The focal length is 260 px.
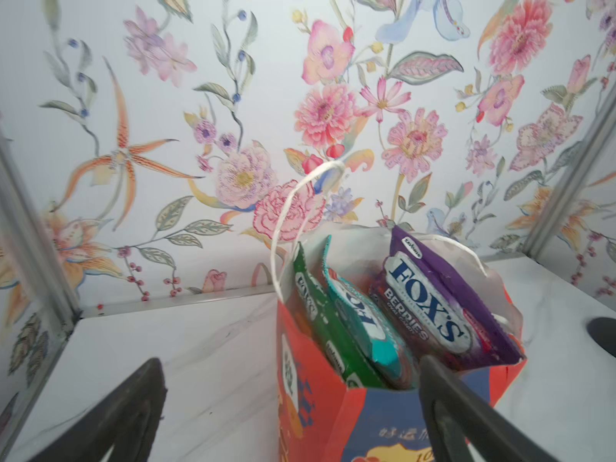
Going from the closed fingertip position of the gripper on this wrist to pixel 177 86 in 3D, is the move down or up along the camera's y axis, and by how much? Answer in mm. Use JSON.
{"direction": "up", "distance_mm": 258}

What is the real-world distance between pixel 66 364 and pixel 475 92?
0.881 m

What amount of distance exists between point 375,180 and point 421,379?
1.724 ft

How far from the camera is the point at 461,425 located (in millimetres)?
76

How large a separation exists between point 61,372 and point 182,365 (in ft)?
0.590

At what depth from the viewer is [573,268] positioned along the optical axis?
0.758m

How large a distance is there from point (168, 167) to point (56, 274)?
10.76 inches

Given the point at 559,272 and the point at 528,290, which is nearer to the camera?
the point at 528,290

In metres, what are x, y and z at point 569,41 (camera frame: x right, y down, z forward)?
(0.534, -0.362, 0.558)

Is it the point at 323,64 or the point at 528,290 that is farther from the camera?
the point at 528,290

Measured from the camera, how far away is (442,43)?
0.486 meters

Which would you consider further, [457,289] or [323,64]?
[323,64]

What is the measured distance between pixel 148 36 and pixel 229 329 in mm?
454

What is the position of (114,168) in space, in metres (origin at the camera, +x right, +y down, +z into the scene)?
(-0.320, -0.096, 0.406)

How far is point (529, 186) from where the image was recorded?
2.405ft

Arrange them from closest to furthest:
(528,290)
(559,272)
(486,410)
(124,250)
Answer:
(486,410), (124,250), (528,290), (559,272)

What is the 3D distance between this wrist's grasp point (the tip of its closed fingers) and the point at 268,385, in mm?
359

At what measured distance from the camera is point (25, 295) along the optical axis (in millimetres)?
402

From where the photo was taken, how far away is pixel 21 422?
371mm

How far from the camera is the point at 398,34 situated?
457 mm

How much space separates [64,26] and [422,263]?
508 mm

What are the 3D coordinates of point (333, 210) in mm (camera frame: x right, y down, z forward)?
(54, -44, 587)

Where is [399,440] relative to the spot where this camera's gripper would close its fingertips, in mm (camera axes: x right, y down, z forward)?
(60, 66, 64)

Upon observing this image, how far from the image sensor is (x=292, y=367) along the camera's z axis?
17.0cm

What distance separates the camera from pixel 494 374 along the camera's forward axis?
17.2cm

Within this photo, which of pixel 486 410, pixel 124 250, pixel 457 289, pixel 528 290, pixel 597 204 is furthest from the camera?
pixel 597 204

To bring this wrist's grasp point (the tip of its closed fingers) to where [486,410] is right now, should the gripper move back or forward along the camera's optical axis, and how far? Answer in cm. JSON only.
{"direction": "back", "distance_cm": 2.2}
